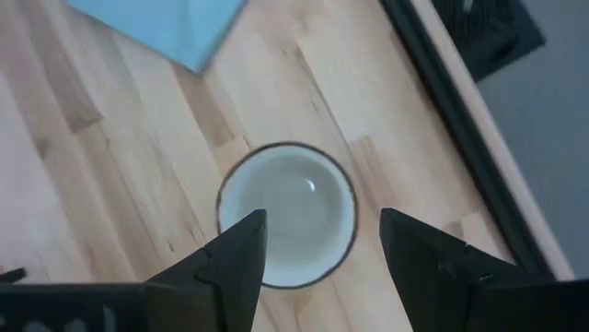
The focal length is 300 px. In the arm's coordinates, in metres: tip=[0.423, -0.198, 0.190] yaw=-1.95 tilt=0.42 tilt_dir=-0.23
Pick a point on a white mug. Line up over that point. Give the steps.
White mug: at (287, 180)
Where the gripper would land: (319, 203)
Gap right in the picture ≈ -0.021 m
Gap up in the picture ≈ 0.015 m
Picture right, in the arm's axes = (cos(yaw), sin(yaw)) = (cos(-1.95), sin(-1.95)) = (-0.370, -0.929)
Picture up, in the arm's axes = (-sin(yaw), cos(yaw)) = (0.929, -0.370)
Move = gap right × picture right + gap up × picture up = -0.021 × (-0.370, -0.929) + 0.015 × (0.929, -0.370) = (0.022, 0.014) m
Target = tip + move = (0.423, -0.198) + (0.022, 0.014) = (0.445, -0.184) m
Distance to move = √(0.022² + 0.014²) = 0.026 m
Already lined up (within 0.02 m)? 0.026 ≥ 0.02, so no
